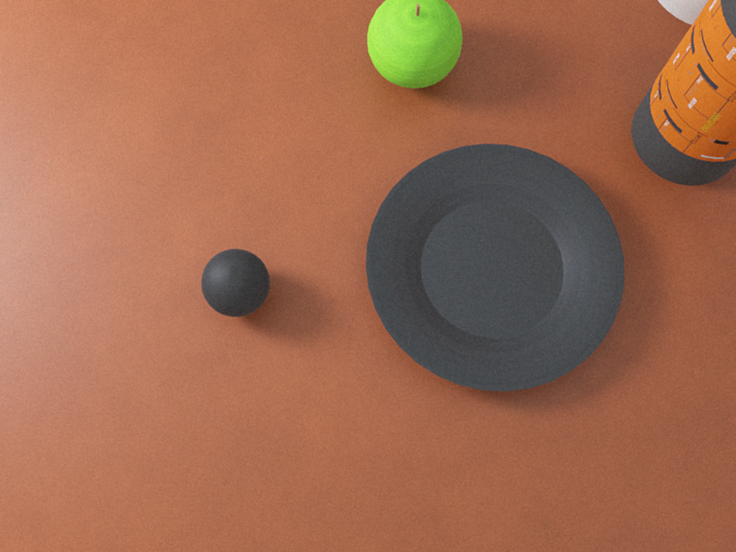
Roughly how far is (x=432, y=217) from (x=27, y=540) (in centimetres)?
32.0

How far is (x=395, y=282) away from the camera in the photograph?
1.729 feet

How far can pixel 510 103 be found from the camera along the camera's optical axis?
575 millimetres

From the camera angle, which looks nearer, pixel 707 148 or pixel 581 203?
pixel 707 148

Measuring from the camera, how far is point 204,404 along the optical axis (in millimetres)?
517

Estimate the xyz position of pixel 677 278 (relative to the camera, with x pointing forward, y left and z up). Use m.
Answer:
(0.540, -0.203, -0.002)

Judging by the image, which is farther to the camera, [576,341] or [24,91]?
[24,91]

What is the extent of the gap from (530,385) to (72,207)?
1.056ft

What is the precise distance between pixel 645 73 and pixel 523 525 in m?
0.32

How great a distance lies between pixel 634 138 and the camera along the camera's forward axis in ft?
1.85

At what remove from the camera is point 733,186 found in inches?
21.98

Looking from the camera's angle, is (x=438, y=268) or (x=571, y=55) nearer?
(x=438, y=268)

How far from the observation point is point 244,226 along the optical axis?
55.0 centimetres

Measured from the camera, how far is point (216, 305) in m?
0.50

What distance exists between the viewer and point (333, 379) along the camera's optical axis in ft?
1.71

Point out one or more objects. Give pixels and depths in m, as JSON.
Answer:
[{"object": "plate", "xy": [495, 267], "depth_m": 0.538}]

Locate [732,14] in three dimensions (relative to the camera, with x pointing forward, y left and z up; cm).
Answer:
(41.4, -18.3, 13.1)

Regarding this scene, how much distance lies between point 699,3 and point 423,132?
21.1cm
